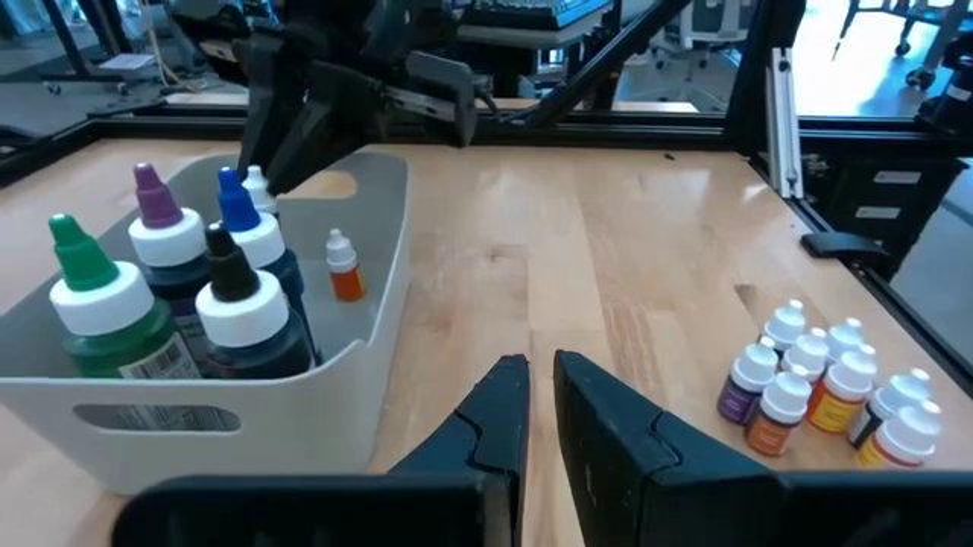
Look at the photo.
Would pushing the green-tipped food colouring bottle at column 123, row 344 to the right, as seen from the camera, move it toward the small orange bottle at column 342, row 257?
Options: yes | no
yes
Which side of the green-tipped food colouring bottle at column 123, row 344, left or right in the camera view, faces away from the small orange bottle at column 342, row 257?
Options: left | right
left
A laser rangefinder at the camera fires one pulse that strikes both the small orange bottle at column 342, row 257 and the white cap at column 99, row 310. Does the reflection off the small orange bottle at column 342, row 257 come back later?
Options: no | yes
yes
